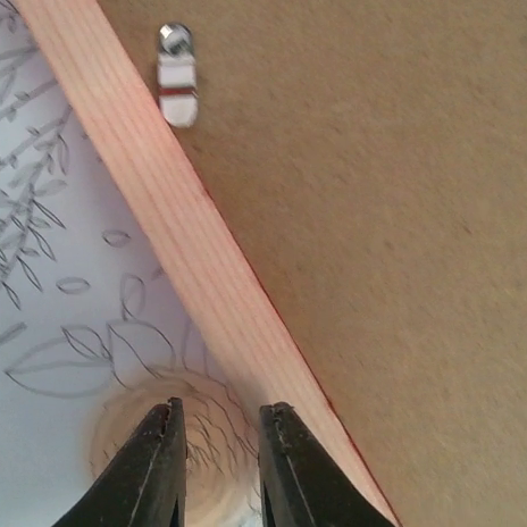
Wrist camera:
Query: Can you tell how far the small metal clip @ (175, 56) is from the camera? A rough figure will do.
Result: 11 cm
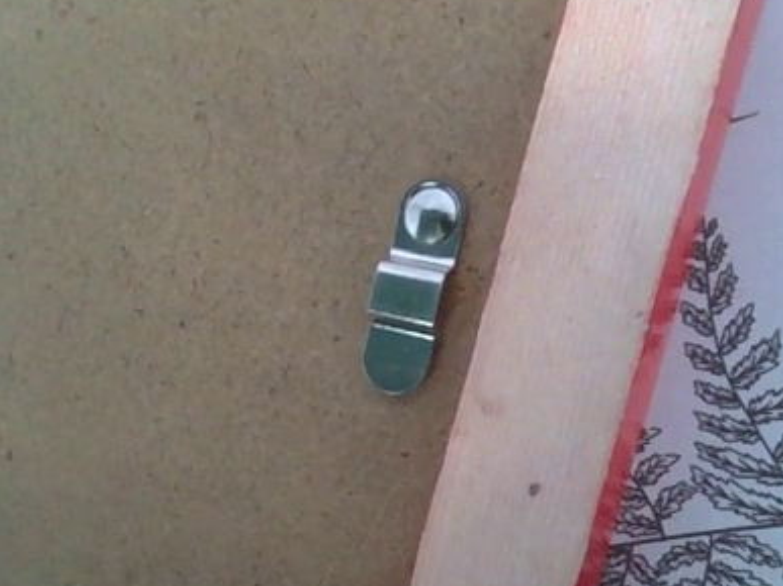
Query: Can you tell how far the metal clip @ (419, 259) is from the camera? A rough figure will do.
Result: 9 cm
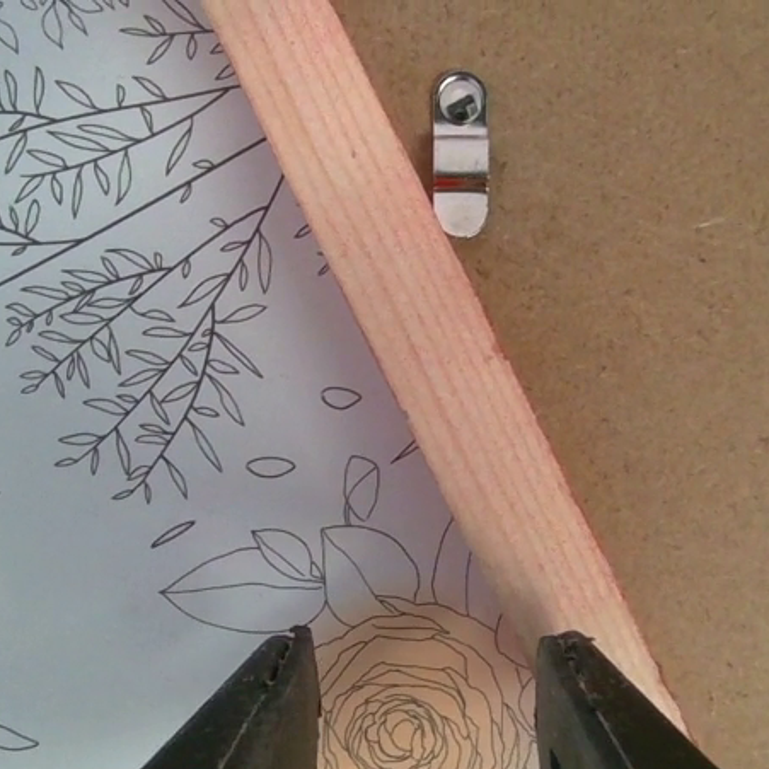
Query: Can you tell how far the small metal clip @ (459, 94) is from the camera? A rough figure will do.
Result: 10 cm
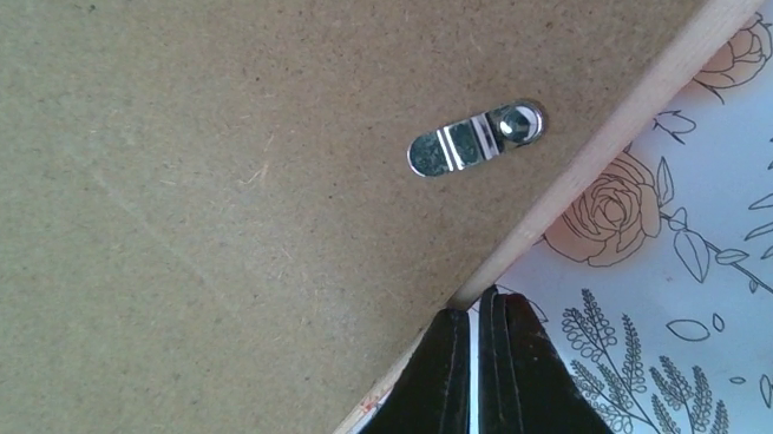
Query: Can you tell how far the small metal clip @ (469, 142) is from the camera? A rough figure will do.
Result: 10 cm
